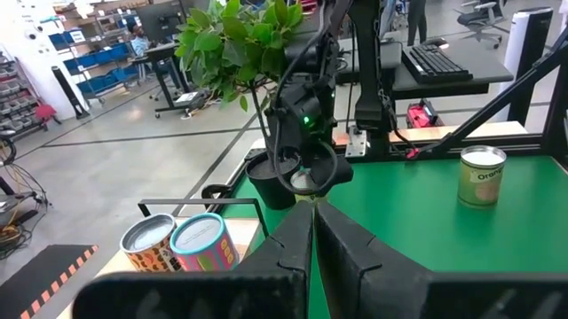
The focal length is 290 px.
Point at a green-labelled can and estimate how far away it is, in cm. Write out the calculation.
Position in the image: (484, 159)
Edges: (479, 207), (484, 145)
Size in pixels = sqrt((484 - 479)**2 + (207 - 145)**2) = 62 px
Real size ~ 11.7 cm
Depth = focal length * real size / size in pixels = 290 * 11.7 / 62 = 54.7 cm
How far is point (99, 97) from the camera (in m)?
5.560
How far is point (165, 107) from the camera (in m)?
4.732
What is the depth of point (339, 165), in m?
0.452
